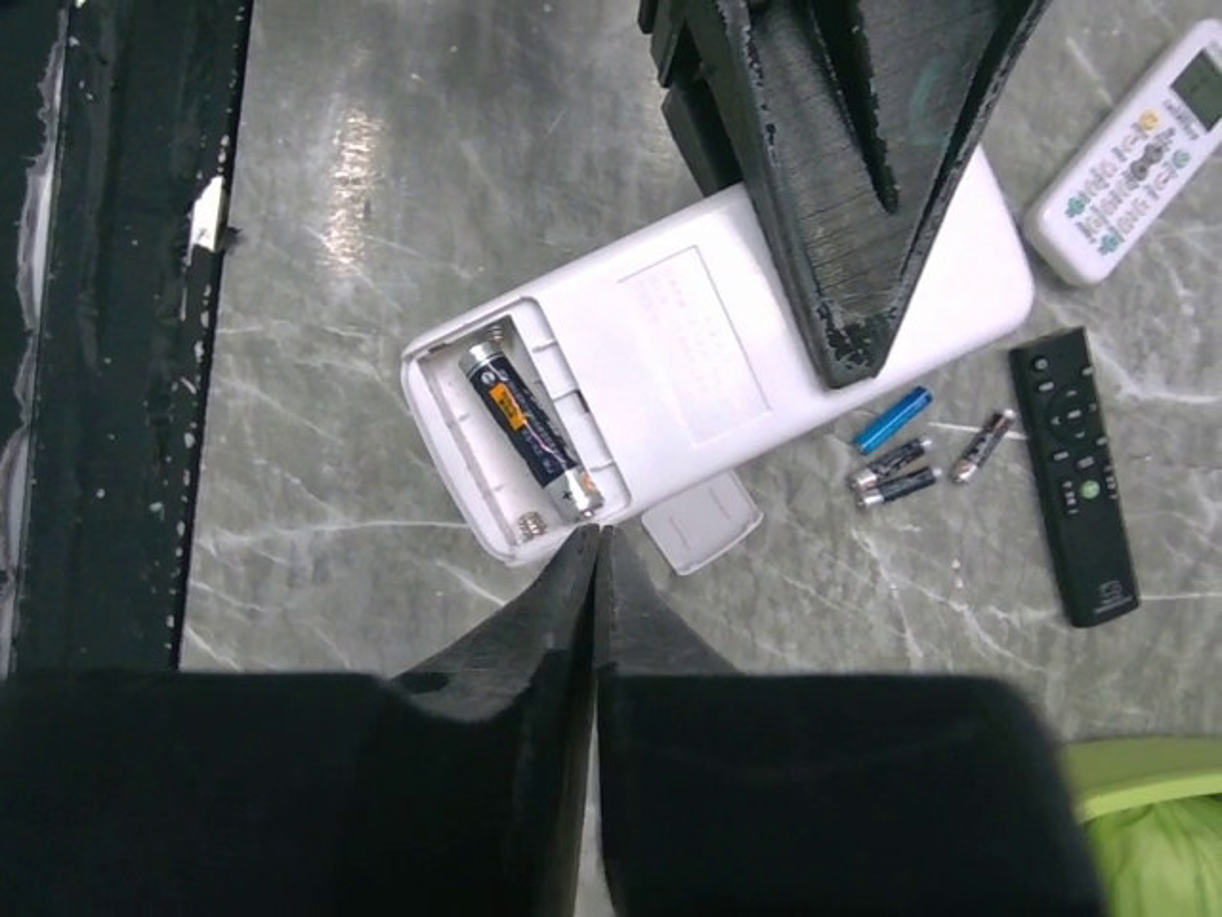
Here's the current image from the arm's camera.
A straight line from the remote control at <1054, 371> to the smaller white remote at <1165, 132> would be 12.0 cm long.
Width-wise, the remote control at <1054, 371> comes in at 3.9 cm.
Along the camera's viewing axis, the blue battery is 36.0 cm out.
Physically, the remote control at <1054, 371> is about 15.0 cm in length.
